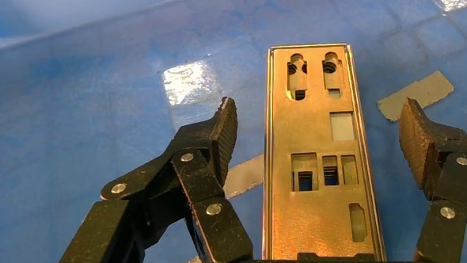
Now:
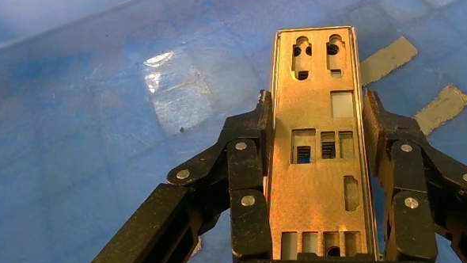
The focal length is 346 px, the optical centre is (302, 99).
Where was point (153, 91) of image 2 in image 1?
[172, 103]
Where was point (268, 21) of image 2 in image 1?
[298, 40]
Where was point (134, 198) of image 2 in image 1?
hidden
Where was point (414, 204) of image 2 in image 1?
on the gripper
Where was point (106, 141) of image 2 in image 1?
[120, 153]
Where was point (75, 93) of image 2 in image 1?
[93, 97]
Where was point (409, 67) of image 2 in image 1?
[444, 105]
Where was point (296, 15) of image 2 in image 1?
[327, 36]
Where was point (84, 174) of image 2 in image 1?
[94, 186]
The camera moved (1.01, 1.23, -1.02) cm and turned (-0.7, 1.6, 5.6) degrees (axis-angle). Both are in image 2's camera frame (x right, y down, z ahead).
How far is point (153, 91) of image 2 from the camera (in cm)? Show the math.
Same point in image 1: (172, 103)
Lens distortion: small
Without the rotation = (172, 103) rotated by (0.7, -1.6, -5.6) degrees = (162, 112)
Parallax in y = 112 − 91 = 21 px
Pixels from centre = 112 − 99 = 13 px
Depth = (focal length × move down − pixels from centre × move ahead) / parallax = (346 × 1.23 − 13 × (-1.02)) / 21 = (425.58 − (-13.26)) / 21 = 438.84 / 21 = 20.9 cm
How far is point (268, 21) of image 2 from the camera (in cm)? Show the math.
Same point in image 1: (298, 40)
Lens distortion: small
Without the rotation = (298, 40) rotated by (0.7, -1.6, -5.6) degrees = (282, 37)
Parallax in y = 37 − 21 = 16 px
Pixels from centre = 37 − 99 = -62 px
Depth = (focal length × move down − pixels from centre × move ahead) / parallax = (346 × 1.23 − (-62) × (-1.02)) / 16 = (425.58 − 63.24) / 16 = 362.34 / 16 = 22.6 cm
